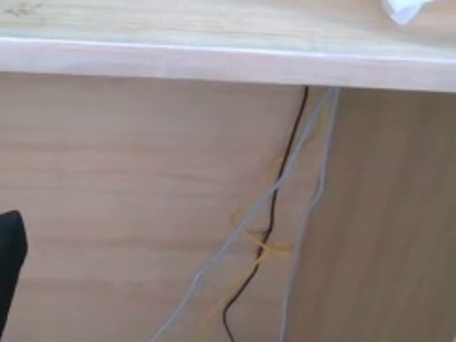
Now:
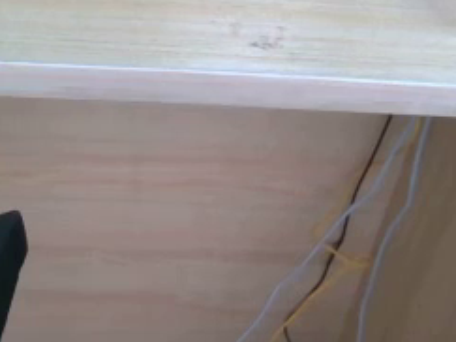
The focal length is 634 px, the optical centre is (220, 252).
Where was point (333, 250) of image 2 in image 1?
[260, 240]
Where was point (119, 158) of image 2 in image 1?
[37, 145]
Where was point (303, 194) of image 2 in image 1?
[225, 181]
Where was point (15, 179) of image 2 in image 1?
out of view
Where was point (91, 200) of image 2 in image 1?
[14, 187]
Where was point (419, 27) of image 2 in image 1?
out of view
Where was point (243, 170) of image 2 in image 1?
[162, 157]
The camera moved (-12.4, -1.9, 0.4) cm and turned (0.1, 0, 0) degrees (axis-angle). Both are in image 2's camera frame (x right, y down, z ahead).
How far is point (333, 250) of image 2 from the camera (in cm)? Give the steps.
Match in image 1: (260, 240)
Lens distortion: small
With the camera's turn undone = (260, 240) rotated by (-0.1, 0, 0) degrees = (260, 241)
Shift in x = 260 - 333 = -73 px
Pixels from centre = 260 - 220 = 40 px
Depth = (focal length × move right - pixels from centre × move ahead) / shift = (634 × (-12.4) - 40 × 0.4) / (-73) = (-7861.6 - 16) / (-73) = -7877.6 / (-73) = 107.9 cm
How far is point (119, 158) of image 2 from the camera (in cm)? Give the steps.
Match in image 1: (37, 145)
Lens distortion: small
With the camera's turn undone = (37, 145) rotated by (-0.1, 0, 0) degrees = (37, 146)
Shift in x = 37 - 119 = -82 px
Pixels from centre = 37 - 220 = -183 px
Depth = (focal length × move right - pixels from centre × move ahead) / shift = (634 × (-12.4) - (-183) × 0.4) / (-82) = (-7861.6 - (-73.2)) / (-82) = -7788.4 / (-82) = 95.0 cm
